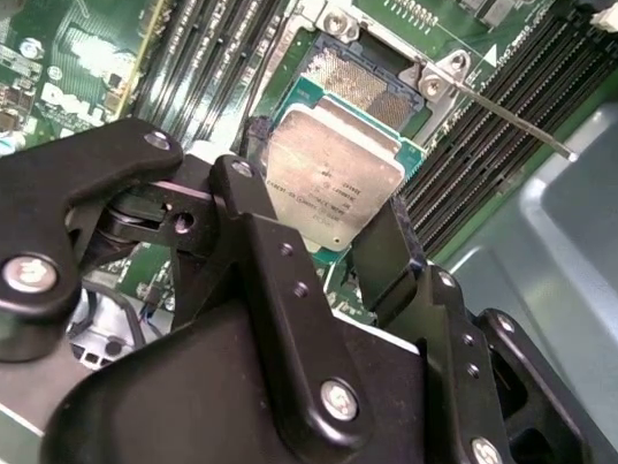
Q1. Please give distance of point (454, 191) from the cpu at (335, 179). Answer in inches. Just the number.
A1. 3.5

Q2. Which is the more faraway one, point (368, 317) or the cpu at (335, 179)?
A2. point (368, 317)

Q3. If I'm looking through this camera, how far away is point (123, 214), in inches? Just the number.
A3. 3.9

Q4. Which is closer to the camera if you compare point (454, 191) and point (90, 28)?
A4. point (90, 28)

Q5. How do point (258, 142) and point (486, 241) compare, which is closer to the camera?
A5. point (258, 142)

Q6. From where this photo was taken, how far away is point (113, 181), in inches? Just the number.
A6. 3.4

